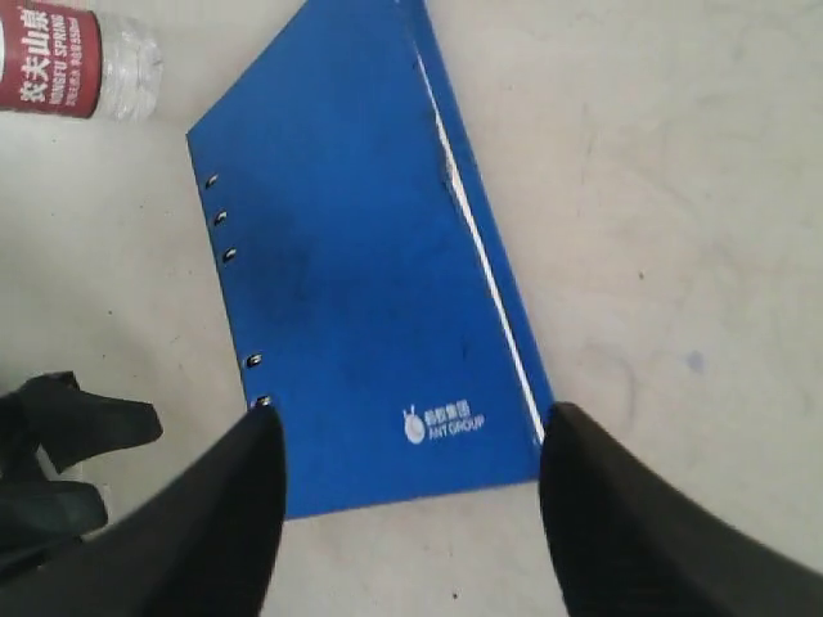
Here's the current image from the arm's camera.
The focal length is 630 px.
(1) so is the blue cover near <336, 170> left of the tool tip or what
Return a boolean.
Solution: true
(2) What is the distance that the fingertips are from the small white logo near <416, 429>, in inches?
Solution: My estimate: 3.5 inches.
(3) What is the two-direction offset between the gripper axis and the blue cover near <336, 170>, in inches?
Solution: It's 1.0 inches left and 1.1 inches up.
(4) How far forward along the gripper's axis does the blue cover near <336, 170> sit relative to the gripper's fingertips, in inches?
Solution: Around 5.4 inches to go.
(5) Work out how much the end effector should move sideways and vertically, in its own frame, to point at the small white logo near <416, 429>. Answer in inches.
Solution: Shift 0.1 inches right and 1.8 inches down.
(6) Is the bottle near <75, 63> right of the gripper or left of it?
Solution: Left for the bottle near <75, 63>.
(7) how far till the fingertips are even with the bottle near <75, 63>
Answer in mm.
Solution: 272 millimeters more.
